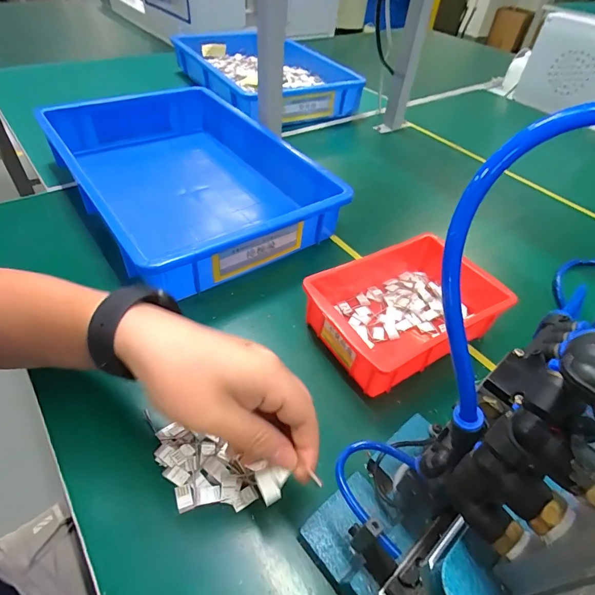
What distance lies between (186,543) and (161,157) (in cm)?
57.7

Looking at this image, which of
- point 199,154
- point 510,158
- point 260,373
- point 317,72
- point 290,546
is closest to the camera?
point 510,158

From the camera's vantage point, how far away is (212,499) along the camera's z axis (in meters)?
0.298

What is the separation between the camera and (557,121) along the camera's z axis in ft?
0.469

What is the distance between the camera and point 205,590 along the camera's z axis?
266 millimetres

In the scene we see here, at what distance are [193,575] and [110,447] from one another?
12.1cm

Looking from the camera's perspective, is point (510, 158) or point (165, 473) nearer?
point (510, 158)

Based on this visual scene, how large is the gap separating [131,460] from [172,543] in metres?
0.074

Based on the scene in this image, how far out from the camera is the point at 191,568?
0.900 feet

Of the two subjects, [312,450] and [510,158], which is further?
[312,450]

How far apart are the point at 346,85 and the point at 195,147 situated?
0.354m

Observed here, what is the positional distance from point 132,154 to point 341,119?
1.482ft

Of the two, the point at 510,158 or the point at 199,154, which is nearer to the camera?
the point at 510,158

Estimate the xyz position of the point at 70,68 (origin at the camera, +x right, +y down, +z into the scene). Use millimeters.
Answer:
(-490, -492, 824)

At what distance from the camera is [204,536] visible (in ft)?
0.944

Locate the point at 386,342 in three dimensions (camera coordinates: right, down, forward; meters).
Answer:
(0.098, 0.049, 0.421)

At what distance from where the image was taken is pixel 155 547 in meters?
0.280

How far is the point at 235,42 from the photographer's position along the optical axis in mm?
981

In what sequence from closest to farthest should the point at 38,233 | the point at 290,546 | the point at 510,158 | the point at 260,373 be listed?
the point at 510,158 < the point at 260,373 < the point at 290,546 < the point at 38,233

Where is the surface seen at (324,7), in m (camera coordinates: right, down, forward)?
(0.082, -0.882, 1.163)

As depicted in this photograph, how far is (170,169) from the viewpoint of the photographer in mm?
630

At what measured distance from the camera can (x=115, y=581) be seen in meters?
0.264

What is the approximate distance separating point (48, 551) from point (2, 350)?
0.277m
